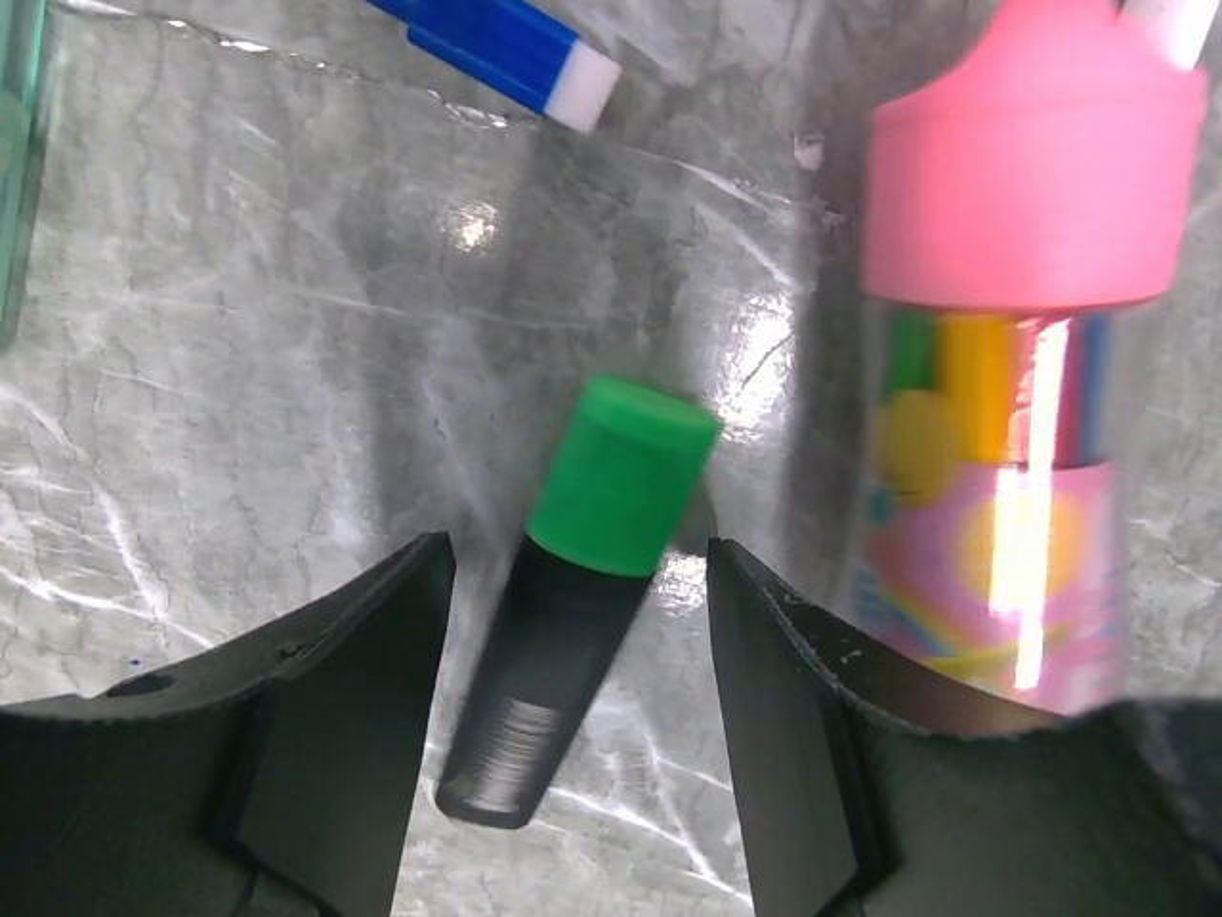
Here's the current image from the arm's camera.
Input: Hey, how wide's the green-capped black marker at (638, 444)? Tell me briefly.
Output: The green-capped black marker at (638, 444) has a width of 0.025 metres.
Input: How far does the green-capped black marker at (638, 444) lie from the point of view of this shot? Tell me briefly.
Output: From the viewpoint of this photo, the green-capped black marker at (638, 444) is 0.129 metres away.
